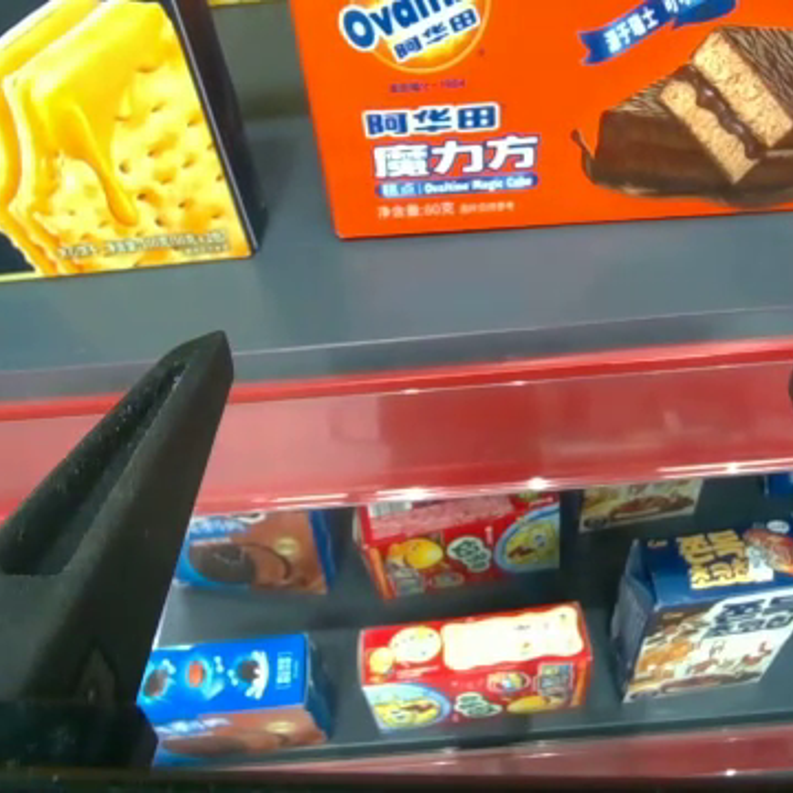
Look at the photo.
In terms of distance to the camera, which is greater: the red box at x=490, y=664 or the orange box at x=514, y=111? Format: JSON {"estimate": "red box"}
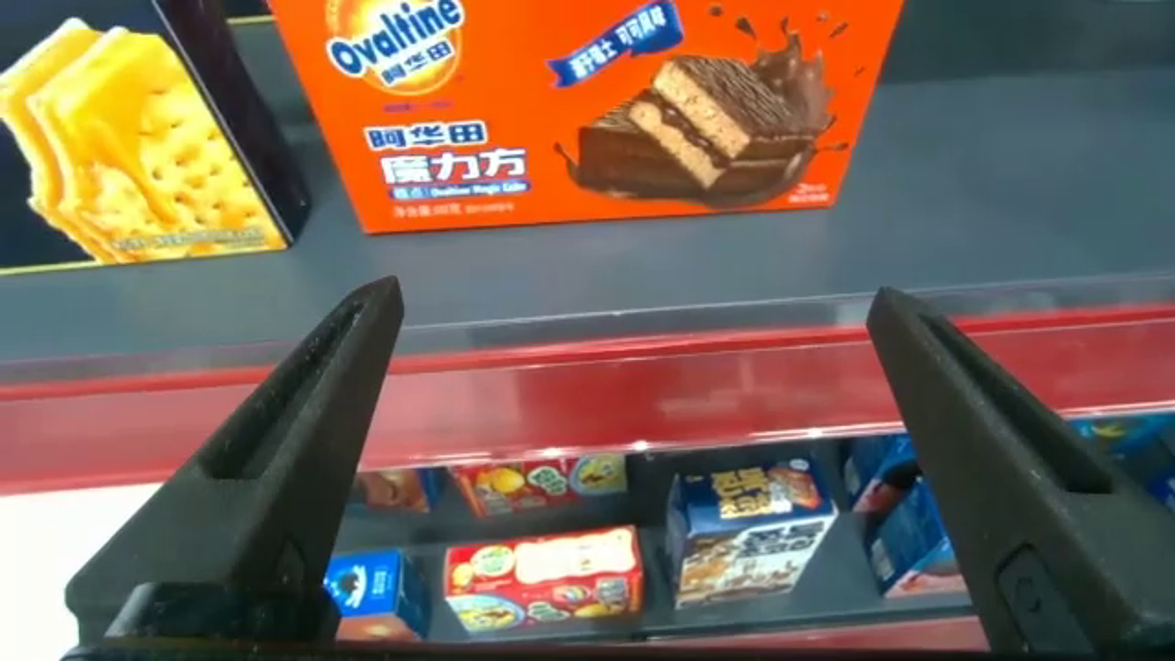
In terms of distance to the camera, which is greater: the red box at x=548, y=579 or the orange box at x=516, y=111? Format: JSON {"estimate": "red box"}
